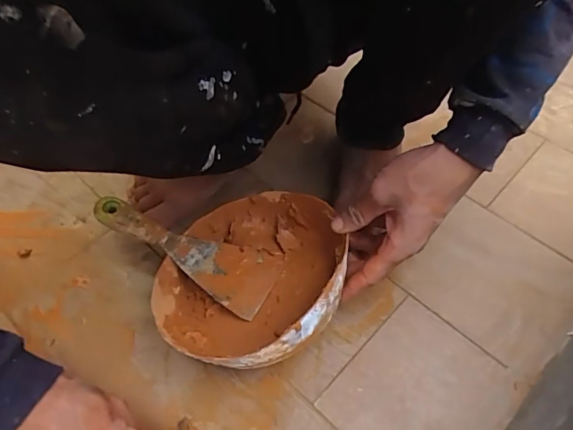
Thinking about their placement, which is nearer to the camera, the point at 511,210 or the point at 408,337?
the point at 408,337

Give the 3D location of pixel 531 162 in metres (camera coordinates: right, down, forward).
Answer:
(0.311, -0.067, 0.558)

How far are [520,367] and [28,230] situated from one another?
55.4 cm

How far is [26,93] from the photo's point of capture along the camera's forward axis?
16.3cm

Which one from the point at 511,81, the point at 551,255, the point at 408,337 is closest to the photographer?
the point at 511,81

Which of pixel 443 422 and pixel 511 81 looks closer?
pixel 511 81

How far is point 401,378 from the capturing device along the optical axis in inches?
16.29

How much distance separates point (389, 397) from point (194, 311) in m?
0.206

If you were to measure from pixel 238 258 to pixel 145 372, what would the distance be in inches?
5.54

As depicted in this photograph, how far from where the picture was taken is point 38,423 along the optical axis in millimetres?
302

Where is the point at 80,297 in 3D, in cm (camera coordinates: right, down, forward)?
(-22.1, 8.8, 48.6)

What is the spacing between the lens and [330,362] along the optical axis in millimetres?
422

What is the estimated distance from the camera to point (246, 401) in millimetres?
410

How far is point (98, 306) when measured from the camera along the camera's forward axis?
1.576 ft

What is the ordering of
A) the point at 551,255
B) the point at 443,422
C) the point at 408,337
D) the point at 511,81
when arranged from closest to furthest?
the point at 511,81 → the point at 443,422 → the point at 408,337 → the point at 551,255

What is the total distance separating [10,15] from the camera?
0.478 feet

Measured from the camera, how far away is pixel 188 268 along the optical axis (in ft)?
1.477

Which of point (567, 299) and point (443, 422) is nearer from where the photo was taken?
point (443, 422)

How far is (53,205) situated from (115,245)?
112 millimetres

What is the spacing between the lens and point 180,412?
1.365 ft

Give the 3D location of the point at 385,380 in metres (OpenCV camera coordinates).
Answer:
(0.093, 0.156, 0.413)

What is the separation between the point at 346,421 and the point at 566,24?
14.22 inches

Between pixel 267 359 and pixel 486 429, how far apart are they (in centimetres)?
20.5
